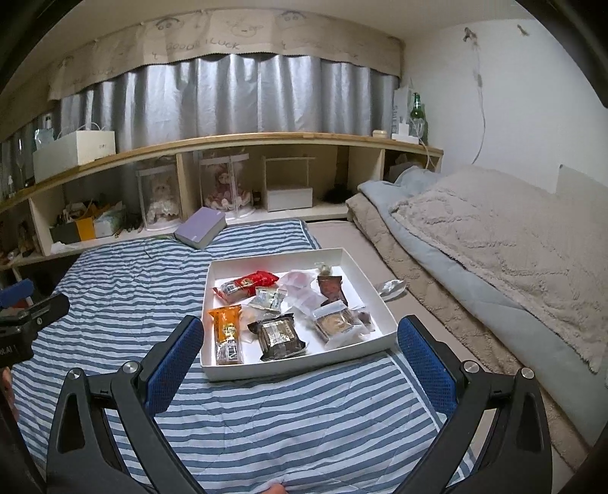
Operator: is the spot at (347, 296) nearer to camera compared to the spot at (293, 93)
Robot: Yes.
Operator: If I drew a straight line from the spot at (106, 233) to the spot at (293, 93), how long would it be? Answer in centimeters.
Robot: Around 88.0 cm.
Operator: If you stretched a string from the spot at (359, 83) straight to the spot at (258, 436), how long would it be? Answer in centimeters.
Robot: Around 117.8 cm.
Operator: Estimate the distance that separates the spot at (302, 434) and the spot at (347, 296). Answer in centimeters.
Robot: Around 28.9 cm.
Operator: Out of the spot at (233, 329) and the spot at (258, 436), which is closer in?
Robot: The spot at (258, 436).
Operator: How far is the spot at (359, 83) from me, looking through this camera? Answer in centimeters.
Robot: Around 82.3 cm.
